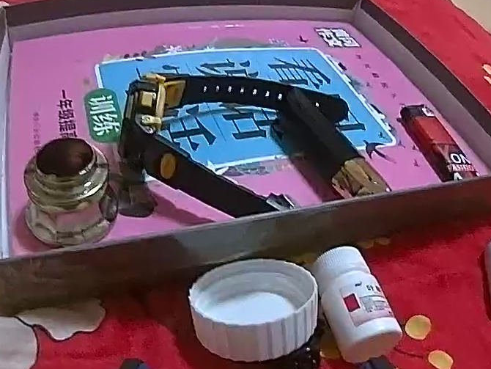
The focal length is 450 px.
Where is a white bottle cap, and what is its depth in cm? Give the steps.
Position in the image: (253, 309)
Endpoints: (190, 310), (319, 310)
Size in the image = 319 - 190 = 129 px
Physical size ≈ 4.7 cm
Distance from the camera = focal length × physical size / size in the image = 450 × 4.7 / 129 = 16.4 cm
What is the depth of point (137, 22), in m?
0.294
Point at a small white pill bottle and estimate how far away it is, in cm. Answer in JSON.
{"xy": [357, 305], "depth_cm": 17.7}
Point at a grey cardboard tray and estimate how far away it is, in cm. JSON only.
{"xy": [191, 251], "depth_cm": 17.5}
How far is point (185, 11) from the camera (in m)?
0.304
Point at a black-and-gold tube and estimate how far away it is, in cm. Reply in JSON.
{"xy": [338, 157], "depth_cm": 21.5}
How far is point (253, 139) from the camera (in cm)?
24.0
